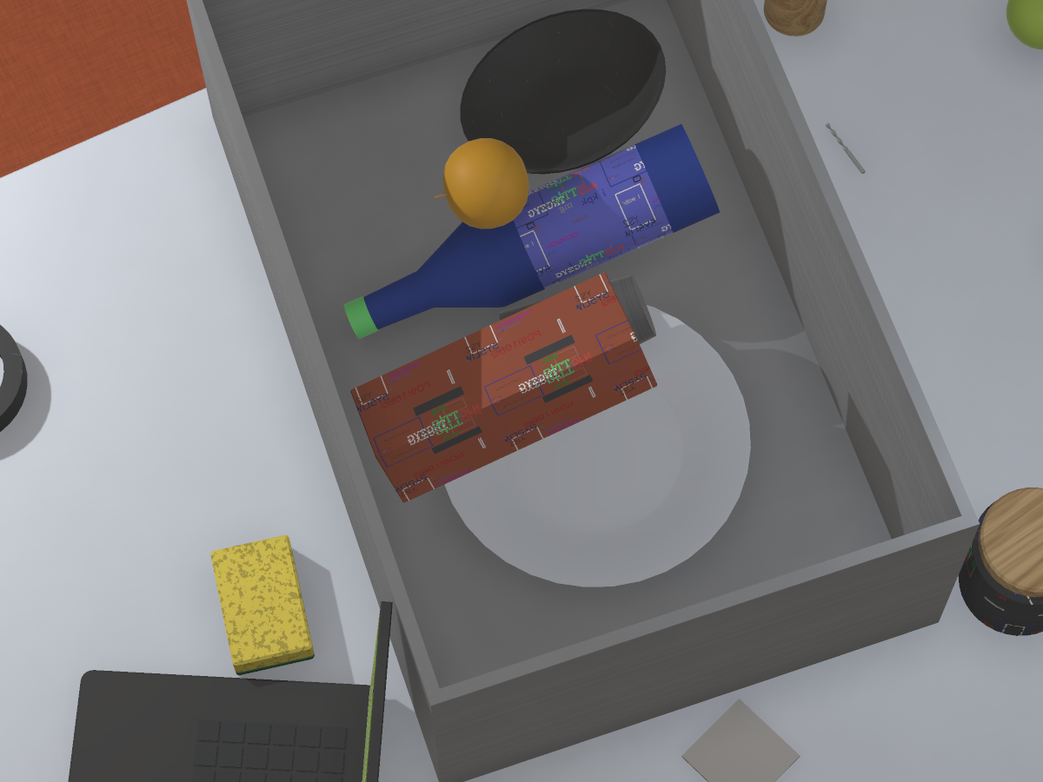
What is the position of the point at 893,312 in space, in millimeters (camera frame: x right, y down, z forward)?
(298, -63, 2262)

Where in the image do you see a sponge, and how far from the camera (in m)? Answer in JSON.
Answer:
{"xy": [262, 605], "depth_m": 2.141}

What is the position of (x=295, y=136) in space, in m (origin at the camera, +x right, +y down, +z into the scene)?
(-0.186, -0.209, 2.323)

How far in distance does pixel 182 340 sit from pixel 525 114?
334 mm

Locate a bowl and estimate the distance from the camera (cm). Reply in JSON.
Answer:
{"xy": [566, 89], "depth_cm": 230.8}

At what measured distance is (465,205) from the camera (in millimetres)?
2159

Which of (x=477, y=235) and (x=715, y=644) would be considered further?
(x=477, y=235)

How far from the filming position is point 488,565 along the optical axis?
7.146ft

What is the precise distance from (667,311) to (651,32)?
226 millimetres

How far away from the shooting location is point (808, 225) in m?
2.131

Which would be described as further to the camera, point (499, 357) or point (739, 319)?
point (739, 319)

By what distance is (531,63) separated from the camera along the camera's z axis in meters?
2.324

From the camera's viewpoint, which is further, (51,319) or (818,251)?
(51,319)

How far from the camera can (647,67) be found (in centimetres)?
227.5

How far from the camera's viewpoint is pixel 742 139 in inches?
88.79

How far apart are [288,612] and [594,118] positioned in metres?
0.474

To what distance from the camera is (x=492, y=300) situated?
2215 millimetres

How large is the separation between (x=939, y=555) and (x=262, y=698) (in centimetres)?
52.0

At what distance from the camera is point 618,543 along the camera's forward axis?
2176mm
